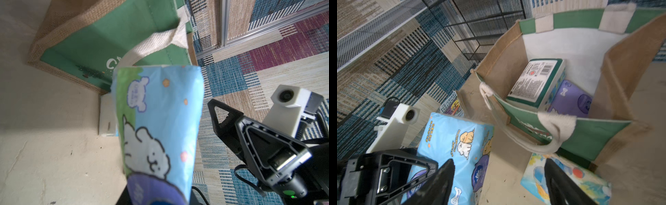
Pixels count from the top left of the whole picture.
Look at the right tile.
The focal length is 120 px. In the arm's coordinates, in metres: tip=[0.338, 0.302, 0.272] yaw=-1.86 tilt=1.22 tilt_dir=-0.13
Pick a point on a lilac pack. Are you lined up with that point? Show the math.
Lilac pack: pixel (571, 99)
Where the gripper would land if lowered vertically: (539, 193)
Error right in the image ≈ 0.118 m
Error up in the image ≈ 0.165 m
Image right, in the arm's axes = (cos(yaw), sin(yaw)) = (cos(-1.86), sin(-1.86)) = (-0.285, -0.958)
Image up, in the arm's axes = (-sin(yaw), cos(yaw)) = (0.958, -0.285)
Move = error right · image right + error up · image up = 0.118 · (-0.285, -0.958) + 0.165 · (0.958, -0.285) = (0.124, -0.160) m
Goal = tip + move = (0.338, 0.302) + (0.124, -0.160) = (0.462, 0.142) m
Length of the move = √(0.124² + (-0.160)²) = 0.202 m
Lined up (within 0.02 m)? 0.202 ≥ 0.02, so no
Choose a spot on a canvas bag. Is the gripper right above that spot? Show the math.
Canvas bag: pixel (604, 134)
Where the gripper would land if lowered vertically: (539, 193)
Error right in the image ≈ 0.097 m
Error up in the image ≈ 0.031 m
Image right, in the arm's axes = (cos(yaw), sin(yaw)) = (cos(-1.86), sin(-1.86)) = (-0.285, -0.958)
Image up, in the arm's axes = (-sin(yaw), cos(yaw)) = (0.958, -0.285)
Move = error right · image right + error up · image up = 0.097 · (-0.285, -0.958) + 0.031 · (0.958, -0.285) = (0.002, -0.102) m
Goal = tip + move = (0.338, 0.302) + (0.002, -0.102) = (0.340, 0.200) m
Length of the move = √(0.002² + (-0.102)²) = 0.102 m
Lined up (within 0.02 m)? 0.102 ≥ 0.02, so no
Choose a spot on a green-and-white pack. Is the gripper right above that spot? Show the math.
Green-and-white pack: pixel (536, 83)
Where the gripper would land if lowered vertically: (539, 193)
Error right in the image ≈ 0.048 m, ignoring height (the point only appears left of the landing spot because of the viewpoint)
Error up in the image ≈ 0.180 m
Image right, in the arm's axes = (cos(yaw), sin(yaw)) = (cos(-1.86), sin(-1.86)) = (-0.285, -0.958)
Image up, in the arm's axes = (-sin(yaw), cos(yaw)) = (0.958, -0.285)
Move = error right · image right + error up · image up = 0.048 · (-0.285, -0.958) + 0.180 · (0.958, -0.285) = (0.159, -0.097) m
Goal = tip + move = (0.338, 0.302) + (0.159, -0.097) = (0.497, 0.205) m
Length of the move = √(0.159² + (-0.097)²) = 0.186 m
Lined up (within 0.02 m)? 0.186 ≥ 0.02, so no
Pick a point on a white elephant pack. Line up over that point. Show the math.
White elephant pack: pixel (586, 179)
Where the gripper would land if lowered vertically: (539, 193)
Error right in the image ≈ 0.089 m
Error up in the image ≈ 0.016 m
Image right, in the arm's axes = (cos(yaw), sin(yaw)) = (cos(-1.86), sin(-1.86)) = (-0.285, -0.958)
Image up, in the arm's axes = (-sin(yaw), cos(yaw)) = (0.958, -0.285)
Move = error right · image right + error up · image up = 0.089 · (-0.285, -0.958) + 0.016 · (0.958, -0.285) = (-0.010, -0.090) m
Goal = tip + move = (0.338, 0.302) + (-0.010, -0.090) = (0.328, 0.212) m
Length of the move = √((-0.010)² + (-0.090)²) = 0.091 m
Lined up before the move (within 0.02 m)? 0.091 ≥ 0.02, so no
